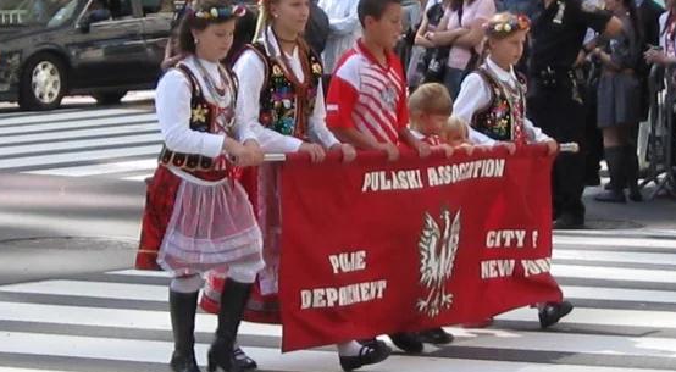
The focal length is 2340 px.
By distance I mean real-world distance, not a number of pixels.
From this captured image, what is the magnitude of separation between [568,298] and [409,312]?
2.28 m

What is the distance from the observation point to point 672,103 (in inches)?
703

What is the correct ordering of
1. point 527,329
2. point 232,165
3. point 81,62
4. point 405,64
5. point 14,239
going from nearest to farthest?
point 232,165, point 527,329, point 14,239, point 405,64, point 81,62

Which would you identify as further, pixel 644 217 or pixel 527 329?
pixel 644 217

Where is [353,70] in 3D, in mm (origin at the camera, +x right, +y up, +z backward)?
(68, 519, -10472)

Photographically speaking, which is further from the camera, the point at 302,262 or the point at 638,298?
the point at 638,298

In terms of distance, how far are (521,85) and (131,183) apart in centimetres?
797

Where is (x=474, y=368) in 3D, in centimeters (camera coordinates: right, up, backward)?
(60, -80, -1026)

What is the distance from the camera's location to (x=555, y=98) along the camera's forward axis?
15470 millimetres

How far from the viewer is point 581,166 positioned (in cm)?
1592

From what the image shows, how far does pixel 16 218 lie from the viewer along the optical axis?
16.8 m

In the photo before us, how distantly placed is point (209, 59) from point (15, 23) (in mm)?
18642

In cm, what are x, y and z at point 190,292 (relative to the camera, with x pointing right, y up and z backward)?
(-61, -44, -969)

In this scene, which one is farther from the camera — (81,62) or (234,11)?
(81,62)

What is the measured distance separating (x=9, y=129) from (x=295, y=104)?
48.6 feet

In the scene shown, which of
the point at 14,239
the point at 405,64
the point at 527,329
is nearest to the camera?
the point at 527,329

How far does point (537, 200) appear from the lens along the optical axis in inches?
446

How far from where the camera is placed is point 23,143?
22.9m

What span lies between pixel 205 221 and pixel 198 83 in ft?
1.85

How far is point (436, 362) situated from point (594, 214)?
686 centimetres

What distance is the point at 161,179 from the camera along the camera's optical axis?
9.63 metres

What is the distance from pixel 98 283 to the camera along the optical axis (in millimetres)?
13456

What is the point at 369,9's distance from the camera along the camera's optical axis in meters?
10.4
